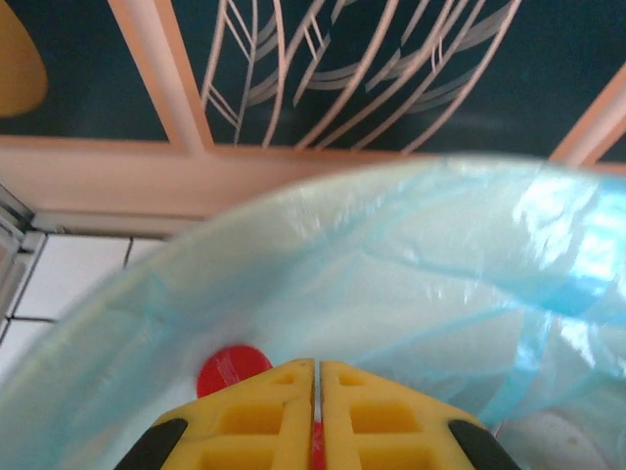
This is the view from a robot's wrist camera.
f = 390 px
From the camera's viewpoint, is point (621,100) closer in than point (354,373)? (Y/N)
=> N.
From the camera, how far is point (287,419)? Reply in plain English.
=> Looking through the camera, point (287,419) is about 6.4 centimetres away.
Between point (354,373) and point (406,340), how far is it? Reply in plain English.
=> Point (406,340) and point (354,373) are 9.2 centimetres apart.
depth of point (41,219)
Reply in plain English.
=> Looking through the camera, point (41,219) is about 46.9 centimetres away.
